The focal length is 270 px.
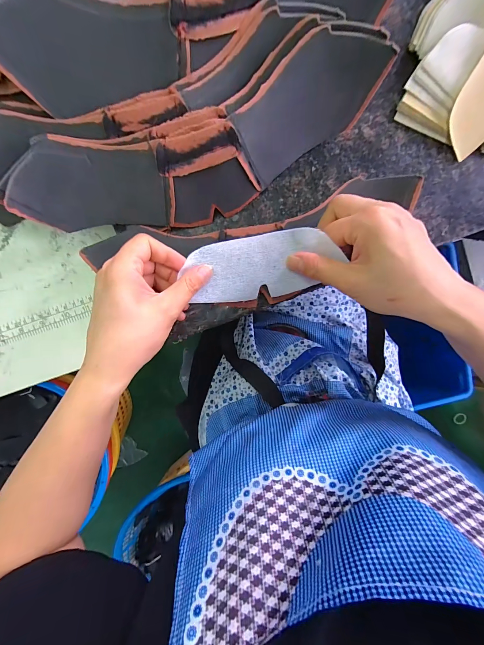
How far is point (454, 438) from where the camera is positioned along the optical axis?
1281 mm

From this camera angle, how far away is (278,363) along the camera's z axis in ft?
1.232

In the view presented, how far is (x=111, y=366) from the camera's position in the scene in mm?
209

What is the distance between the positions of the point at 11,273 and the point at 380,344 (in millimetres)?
462

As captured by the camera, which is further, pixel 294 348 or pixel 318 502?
pixel 294 348

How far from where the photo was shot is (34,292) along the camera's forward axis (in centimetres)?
29.7

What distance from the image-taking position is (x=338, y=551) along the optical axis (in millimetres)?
159

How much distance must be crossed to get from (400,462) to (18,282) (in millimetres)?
405

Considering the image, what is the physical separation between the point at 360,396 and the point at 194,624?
0.976ft

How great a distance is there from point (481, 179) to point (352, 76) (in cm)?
17.3

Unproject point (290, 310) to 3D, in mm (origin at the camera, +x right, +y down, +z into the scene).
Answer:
(73, -17, 410)

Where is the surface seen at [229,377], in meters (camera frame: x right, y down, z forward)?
(-0.017, 0.079, 0.383)

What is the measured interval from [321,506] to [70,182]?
12.58 inches

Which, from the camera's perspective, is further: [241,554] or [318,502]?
[318,502]

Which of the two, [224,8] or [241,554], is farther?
[224,8]

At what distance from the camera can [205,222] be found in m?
0.270

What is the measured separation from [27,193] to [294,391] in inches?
13.45

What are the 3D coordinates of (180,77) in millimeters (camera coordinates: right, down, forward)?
(-47, -189, 211)

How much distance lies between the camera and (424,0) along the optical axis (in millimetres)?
254

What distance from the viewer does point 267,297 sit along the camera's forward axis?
0.918ft

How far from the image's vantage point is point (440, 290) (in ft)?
0.645

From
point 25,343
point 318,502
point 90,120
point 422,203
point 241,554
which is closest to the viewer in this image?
point 241,554

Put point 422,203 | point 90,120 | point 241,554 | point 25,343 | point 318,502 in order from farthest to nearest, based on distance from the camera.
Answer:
point 25,343, point 422,203, point 90,120, point 318,502, point 241,554
